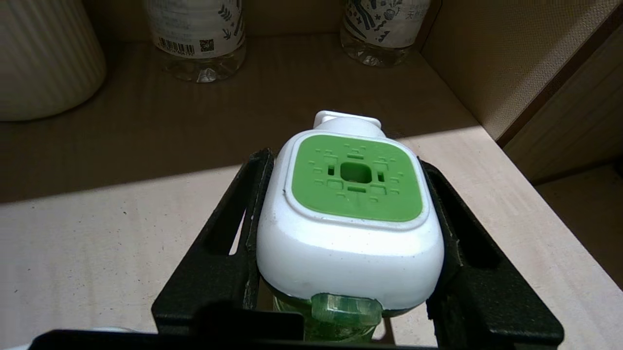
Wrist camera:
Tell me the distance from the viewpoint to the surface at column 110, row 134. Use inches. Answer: It's 8.2 in away.
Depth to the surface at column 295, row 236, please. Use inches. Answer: Roughly 2.9 in from the viewpoint.
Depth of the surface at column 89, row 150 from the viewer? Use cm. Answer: Its depth is about 19.9 cm.
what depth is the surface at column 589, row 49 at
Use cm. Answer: 18.7 cm or so.
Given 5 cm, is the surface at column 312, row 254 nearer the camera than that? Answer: no
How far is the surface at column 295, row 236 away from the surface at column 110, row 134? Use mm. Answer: Looks like 192 mm.
